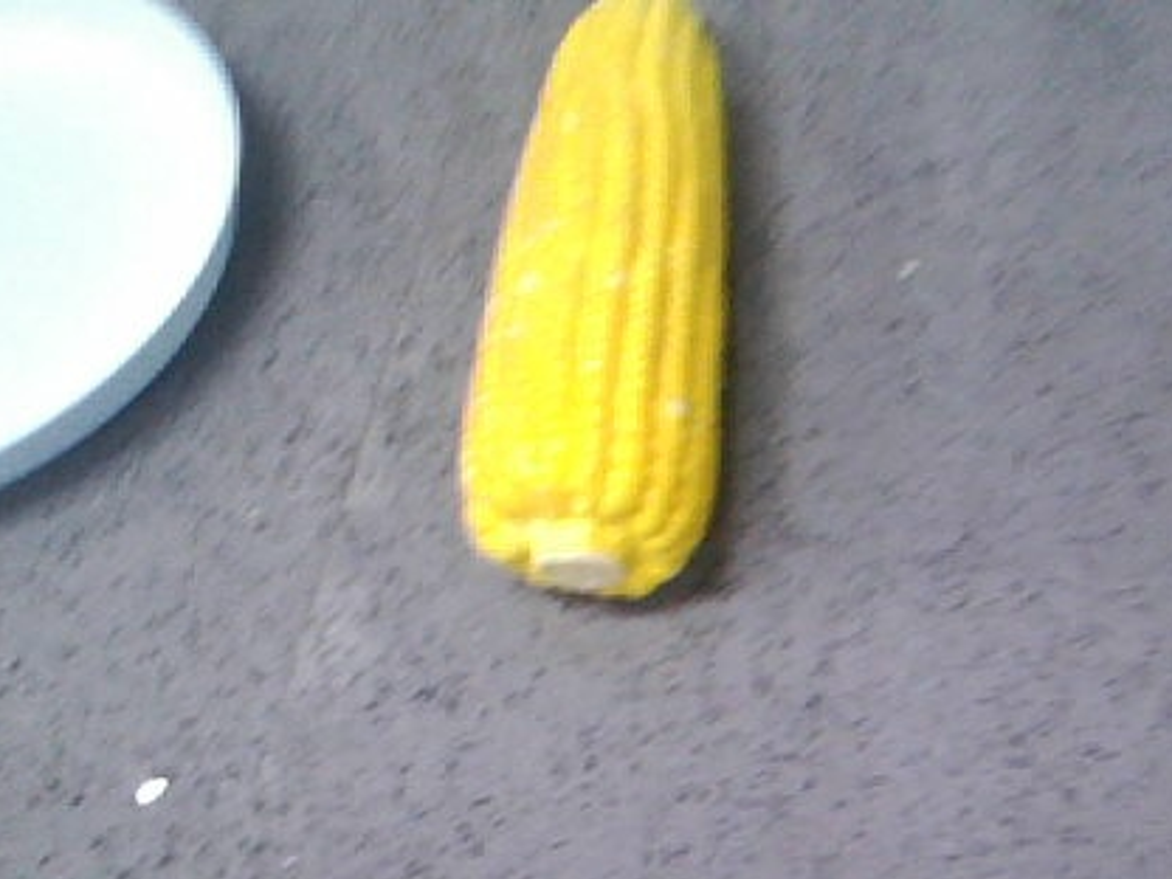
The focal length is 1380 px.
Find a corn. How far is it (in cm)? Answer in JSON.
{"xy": [593, 421], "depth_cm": 26.7}
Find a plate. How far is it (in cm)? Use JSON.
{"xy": [60, 133], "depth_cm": 36.2}
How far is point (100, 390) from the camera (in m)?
0.302
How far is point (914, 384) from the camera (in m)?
0.324
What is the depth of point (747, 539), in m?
0.305
